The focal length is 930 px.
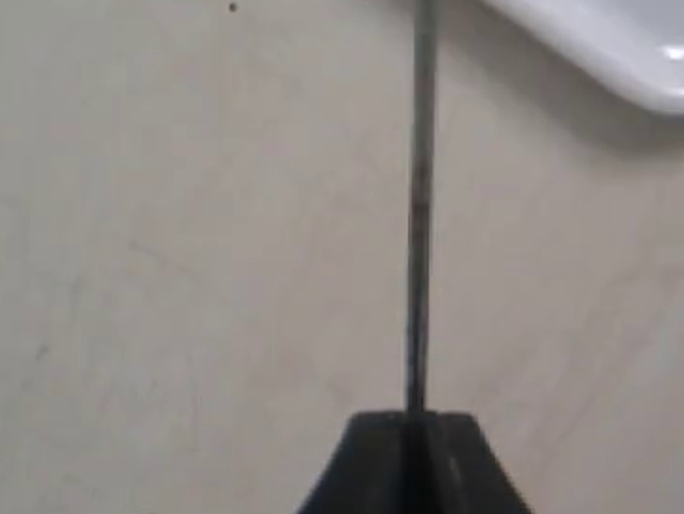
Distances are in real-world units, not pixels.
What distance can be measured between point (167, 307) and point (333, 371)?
4.7cm

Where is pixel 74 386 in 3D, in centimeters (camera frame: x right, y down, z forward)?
(-6.9, 3.3, 24.8)

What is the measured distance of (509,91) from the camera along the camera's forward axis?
0.774 ft

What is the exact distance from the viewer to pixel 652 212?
0.246 m

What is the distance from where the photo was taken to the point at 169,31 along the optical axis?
0.228m

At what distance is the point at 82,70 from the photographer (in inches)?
9.03

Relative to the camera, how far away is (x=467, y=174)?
240mm

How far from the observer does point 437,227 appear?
0.243 m

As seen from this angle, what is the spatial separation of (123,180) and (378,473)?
0.156m

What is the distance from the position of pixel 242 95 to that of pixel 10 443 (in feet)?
0.356

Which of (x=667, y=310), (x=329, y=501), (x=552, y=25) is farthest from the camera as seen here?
(x=667, y=310)

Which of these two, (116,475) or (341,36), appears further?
(116,475)

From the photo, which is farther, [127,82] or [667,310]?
[667,310]

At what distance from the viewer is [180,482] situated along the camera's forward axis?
0.256 metres

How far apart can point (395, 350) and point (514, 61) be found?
83 millimetres

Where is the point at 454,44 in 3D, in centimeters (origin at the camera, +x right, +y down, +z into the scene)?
(2.8, -5.4, 23.2)

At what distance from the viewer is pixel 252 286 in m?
0.244

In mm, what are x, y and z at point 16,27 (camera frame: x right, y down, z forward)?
(-77, -54, 226)

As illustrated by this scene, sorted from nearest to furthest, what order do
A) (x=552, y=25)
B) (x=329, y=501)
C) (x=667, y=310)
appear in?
(x=329, y=501) < (x=552, y=25) < (x=667, y=310)

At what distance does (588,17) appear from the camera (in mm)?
227

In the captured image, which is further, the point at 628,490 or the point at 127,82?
the point at 628,490

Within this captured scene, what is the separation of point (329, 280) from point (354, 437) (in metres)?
0.139
